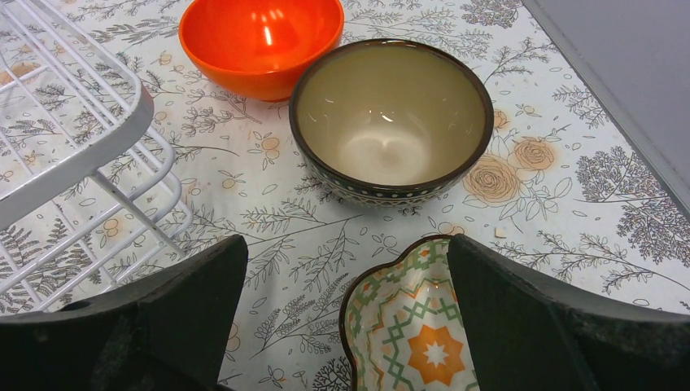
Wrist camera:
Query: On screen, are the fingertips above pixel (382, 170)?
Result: No.
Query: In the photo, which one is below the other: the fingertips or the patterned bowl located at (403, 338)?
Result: The patterned bowl located at (403, 338).
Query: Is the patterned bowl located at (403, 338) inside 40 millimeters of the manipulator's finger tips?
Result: No.
